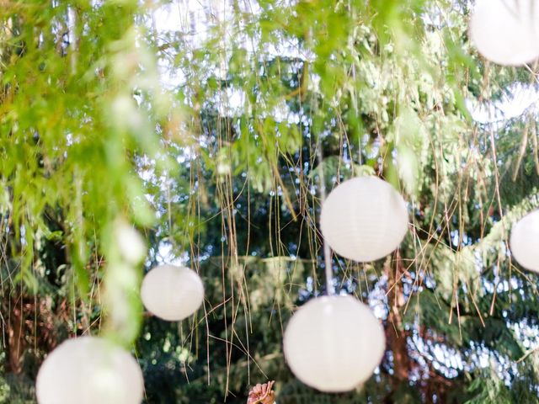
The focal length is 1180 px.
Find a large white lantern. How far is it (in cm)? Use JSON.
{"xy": [333, 343], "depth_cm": 347.3}
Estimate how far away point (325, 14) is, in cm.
393.1
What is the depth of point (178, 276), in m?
4.81
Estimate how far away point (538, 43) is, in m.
4.13
